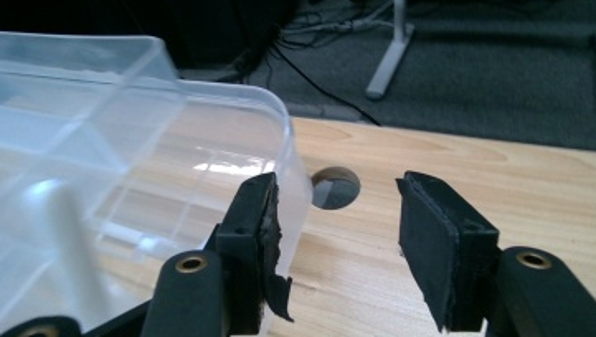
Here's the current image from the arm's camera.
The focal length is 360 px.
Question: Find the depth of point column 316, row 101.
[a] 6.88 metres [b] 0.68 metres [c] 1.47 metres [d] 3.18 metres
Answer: [c]

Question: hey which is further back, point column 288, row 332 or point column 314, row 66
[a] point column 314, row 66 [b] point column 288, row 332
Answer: [a]

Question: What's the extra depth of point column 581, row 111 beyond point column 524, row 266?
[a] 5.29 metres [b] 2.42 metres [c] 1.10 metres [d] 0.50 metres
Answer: [c]

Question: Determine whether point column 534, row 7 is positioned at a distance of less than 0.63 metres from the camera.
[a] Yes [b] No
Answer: [b]

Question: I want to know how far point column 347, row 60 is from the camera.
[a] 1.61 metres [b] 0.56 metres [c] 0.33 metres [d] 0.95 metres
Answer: [a]

